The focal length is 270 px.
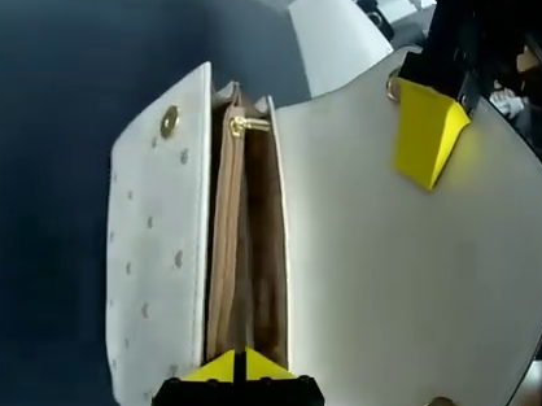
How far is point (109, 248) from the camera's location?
0.167 meters

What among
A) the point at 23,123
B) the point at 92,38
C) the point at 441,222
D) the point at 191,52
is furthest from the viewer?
the point at 191,52

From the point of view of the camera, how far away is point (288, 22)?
53.9 centimetres

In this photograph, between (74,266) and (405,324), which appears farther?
(74,266)

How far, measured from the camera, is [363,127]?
0.130 metres

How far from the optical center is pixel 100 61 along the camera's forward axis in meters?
0.218

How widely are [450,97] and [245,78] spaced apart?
0.334m

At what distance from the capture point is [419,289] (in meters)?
0.104

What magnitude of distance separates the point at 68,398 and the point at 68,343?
47 millimetres

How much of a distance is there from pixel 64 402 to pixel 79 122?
0.771ft

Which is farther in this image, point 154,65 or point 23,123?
point 154,65

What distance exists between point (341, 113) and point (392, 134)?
0.036 metres

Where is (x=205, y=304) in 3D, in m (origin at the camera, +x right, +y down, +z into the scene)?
(-0.024, 0.038, 0.097)

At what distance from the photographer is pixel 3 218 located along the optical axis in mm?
131

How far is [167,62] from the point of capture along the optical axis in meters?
0.278

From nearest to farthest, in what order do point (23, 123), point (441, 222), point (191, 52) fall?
point (441, 222), point (23, 123), point (191, 52)

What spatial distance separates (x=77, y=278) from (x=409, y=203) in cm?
21.9

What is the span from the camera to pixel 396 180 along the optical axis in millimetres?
116

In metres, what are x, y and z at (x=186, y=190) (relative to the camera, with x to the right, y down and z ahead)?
(-0.035, -0.006, 0.111)

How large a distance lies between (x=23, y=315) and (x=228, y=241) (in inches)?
6.72

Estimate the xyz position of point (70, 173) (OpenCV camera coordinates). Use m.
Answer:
(-0.159, -0.031, 0.180)

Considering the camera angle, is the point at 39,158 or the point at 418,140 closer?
the point at 418,140

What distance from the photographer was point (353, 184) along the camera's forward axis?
135 millimetres
